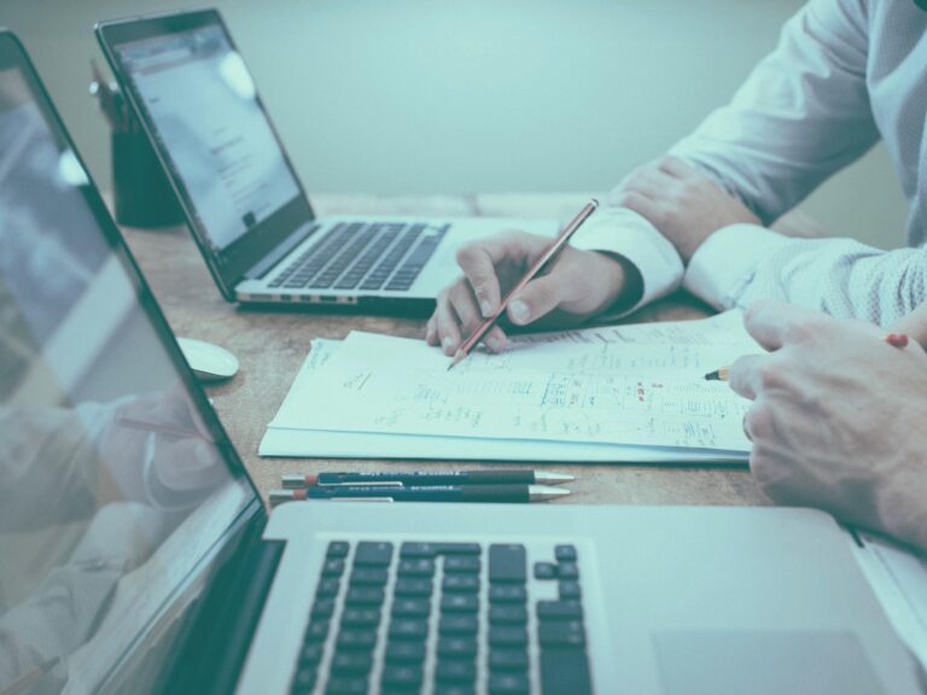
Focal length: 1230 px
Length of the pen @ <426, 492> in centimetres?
Roughly 13.2 centimetres.
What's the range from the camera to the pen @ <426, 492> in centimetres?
Roughly 54.4 centimetres.
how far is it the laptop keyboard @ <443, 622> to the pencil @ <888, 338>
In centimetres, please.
Roughly 25.0 centimetres.
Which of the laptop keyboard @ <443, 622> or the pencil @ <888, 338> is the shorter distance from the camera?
The laptop keyboard.
